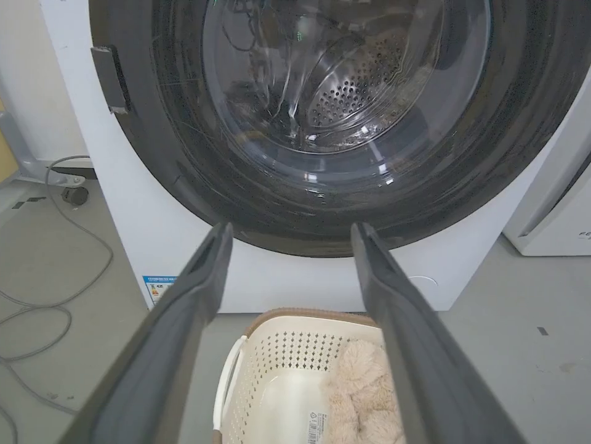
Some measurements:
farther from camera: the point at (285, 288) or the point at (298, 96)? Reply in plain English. The point at (285, 288) is farther.
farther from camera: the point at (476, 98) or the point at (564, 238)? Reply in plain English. The point at (564, 238) is farther.
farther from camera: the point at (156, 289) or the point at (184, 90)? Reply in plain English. The point at (156, 289) is farther.
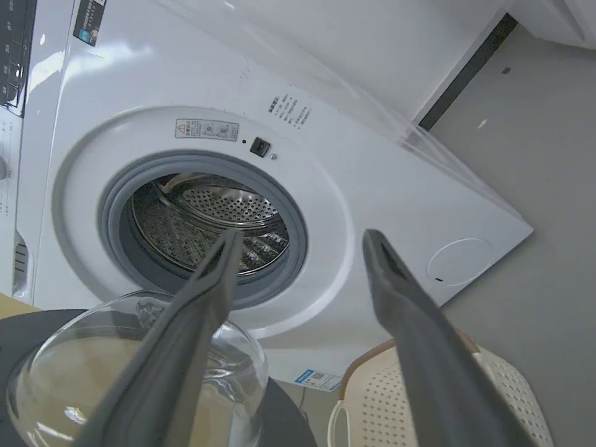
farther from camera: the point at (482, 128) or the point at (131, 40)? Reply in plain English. The point at (482, 128) is farther.
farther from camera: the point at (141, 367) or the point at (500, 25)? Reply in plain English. The point at (500, 25) is farther.
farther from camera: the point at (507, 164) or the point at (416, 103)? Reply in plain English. The point at (416, 103) is farther.
